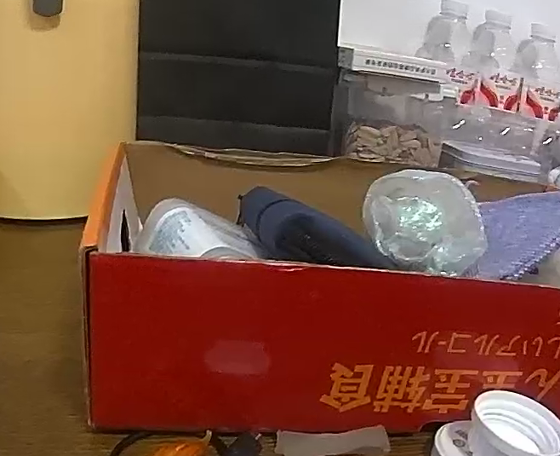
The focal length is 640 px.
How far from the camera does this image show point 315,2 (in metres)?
0.590

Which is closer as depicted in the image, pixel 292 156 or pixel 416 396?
pixel 416 396

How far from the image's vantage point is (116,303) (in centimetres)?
20.5

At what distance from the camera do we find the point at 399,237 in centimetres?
29.5

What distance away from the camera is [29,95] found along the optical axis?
43.1 cm

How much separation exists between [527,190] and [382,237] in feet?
0.754

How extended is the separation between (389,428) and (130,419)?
10.3cm

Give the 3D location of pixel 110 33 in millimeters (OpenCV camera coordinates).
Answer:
(-121, -150, 453)

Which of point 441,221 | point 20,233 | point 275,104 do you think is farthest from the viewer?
point 275,104

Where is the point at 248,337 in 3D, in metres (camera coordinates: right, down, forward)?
(-0.011, 0.038, 0.217)

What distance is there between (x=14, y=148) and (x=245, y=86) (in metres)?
0.242

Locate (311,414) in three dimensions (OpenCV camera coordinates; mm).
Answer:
(13, 70, 234)

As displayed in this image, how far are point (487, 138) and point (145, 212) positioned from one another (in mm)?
469

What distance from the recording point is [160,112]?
60.1 cm

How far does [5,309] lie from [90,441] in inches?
5.15

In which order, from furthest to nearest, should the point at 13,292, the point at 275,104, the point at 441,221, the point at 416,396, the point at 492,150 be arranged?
the point at 492,150 > the point at 275,104 > the point at 13,292 > the point at 441,221 > the point at 416,396

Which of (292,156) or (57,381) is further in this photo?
(292,156)

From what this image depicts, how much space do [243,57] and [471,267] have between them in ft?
1.256

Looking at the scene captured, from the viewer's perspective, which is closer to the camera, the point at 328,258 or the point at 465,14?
the point at 328,258

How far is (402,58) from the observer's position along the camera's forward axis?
1.913 ft

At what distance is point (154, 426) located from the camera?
22.5cm

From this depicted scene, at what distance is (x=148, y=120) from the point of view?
600 millimetres

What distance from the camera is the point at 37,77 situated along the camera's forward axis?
42.8 cm
